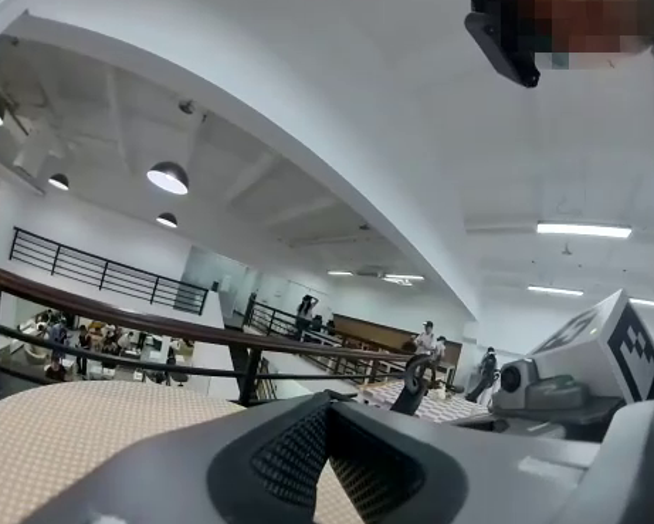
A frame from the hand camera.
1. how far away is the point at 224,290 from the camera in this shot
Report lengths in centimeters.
704.2 centimeters
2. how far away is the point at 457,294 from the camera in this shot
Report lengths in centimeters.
360.0 centimeters
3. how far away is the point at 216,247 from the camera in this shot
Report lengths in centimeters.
639.5 centimeters
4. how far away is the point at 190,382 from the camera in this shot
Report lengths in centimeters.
432.2 centimeters
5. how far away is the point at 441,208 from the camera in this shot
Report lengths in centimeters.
313.8 centimeters
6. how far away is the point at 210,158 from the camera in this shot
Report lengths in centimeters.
424.0 centimeters
